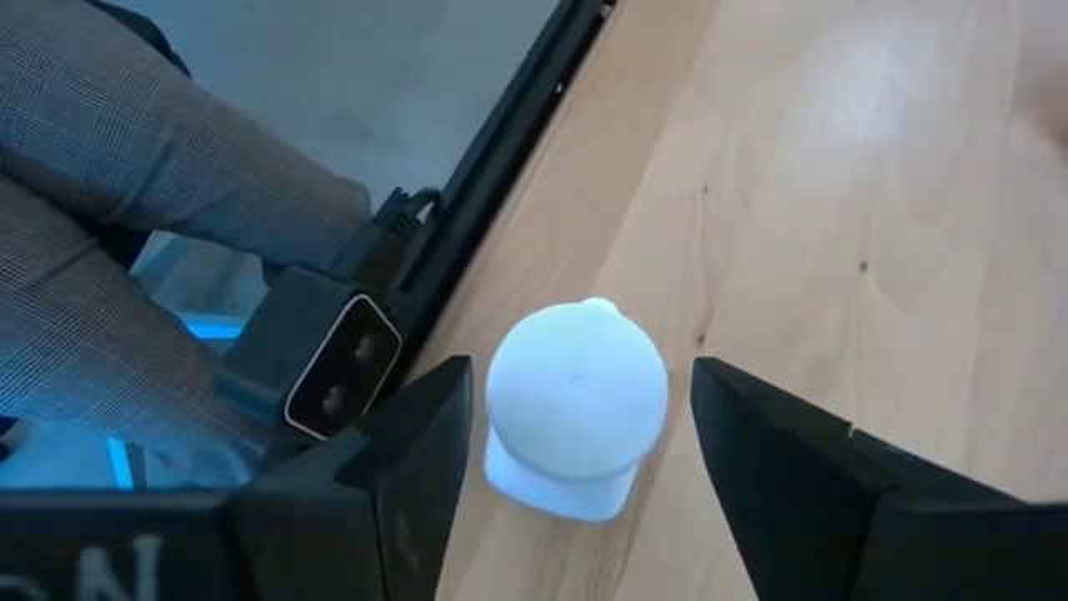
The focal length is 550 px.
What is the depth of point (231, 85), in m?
1.15
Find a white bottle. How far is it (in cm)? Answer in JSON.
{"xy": [576, 381], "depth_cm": 11.8}
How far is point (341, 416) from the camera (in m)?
0.17
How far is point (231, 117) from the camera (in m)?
0.51
